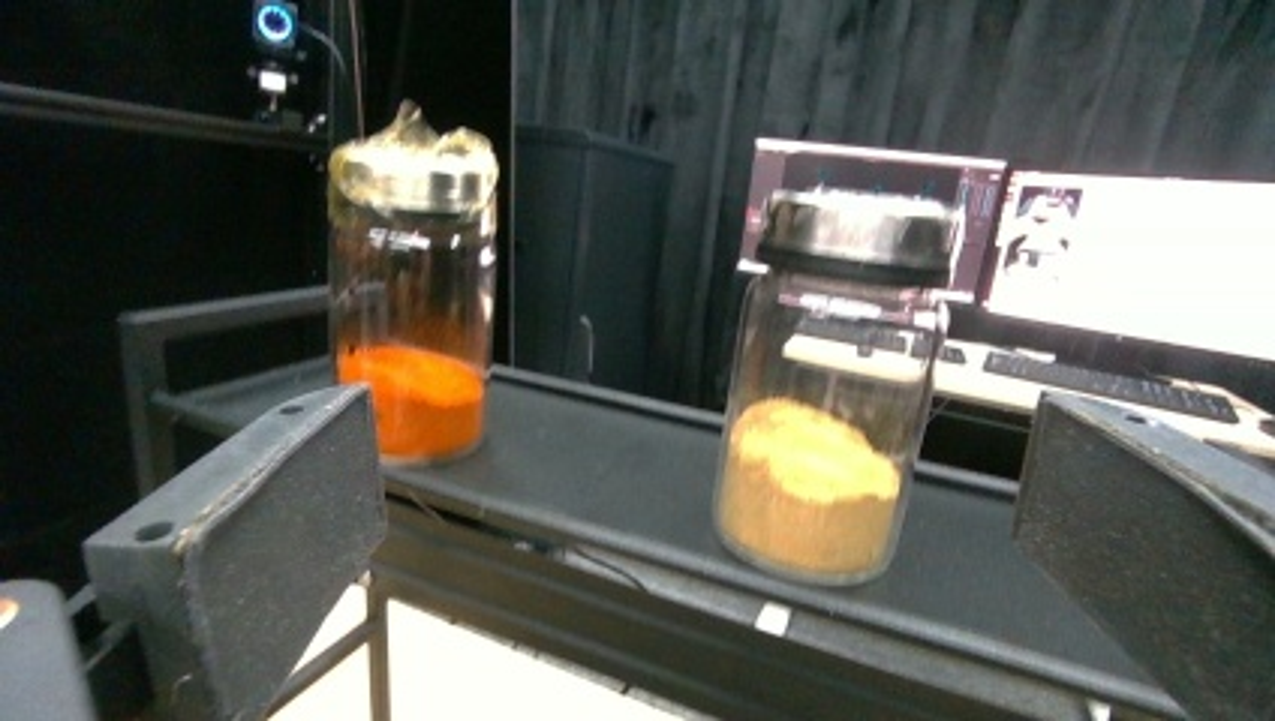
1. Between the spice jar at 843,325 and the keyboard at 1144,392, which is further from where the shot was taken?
the keyboard
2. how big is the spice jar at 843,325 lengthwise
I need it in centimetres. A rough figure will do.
about 11cm
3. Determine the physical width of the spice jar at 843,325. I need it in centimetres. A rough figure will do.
about 5cm
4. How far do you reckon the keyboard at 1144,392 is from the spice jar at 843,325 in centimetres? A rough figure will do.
about 169cm
